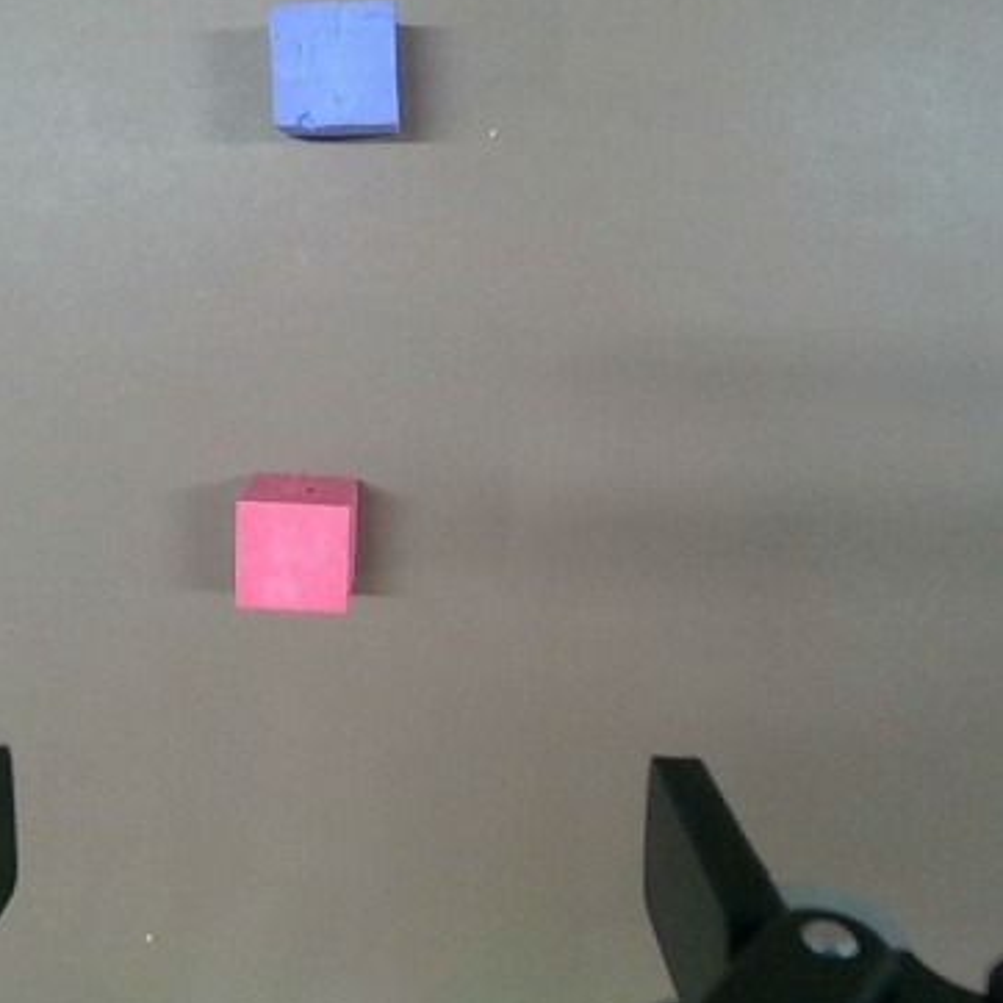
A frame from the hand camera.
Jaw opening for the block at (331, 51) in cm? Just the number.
5.9
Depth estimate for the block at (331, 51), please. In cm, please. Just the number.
52.2
